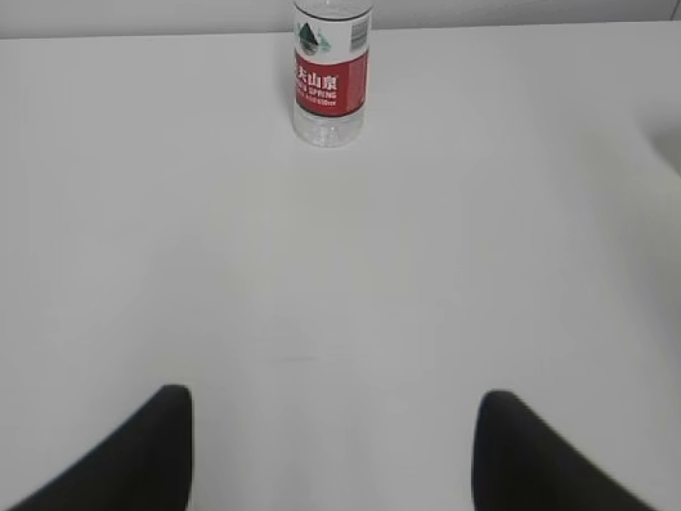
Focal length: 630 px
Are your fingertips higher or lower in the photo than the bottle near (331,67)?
lower
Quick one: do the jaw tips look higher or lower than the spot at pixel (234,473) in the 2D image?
higher
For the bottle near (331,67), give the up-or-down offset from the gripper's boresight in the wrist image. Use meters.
up by 0.028
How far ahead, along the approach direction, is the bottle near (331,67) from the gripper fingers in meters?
0.414
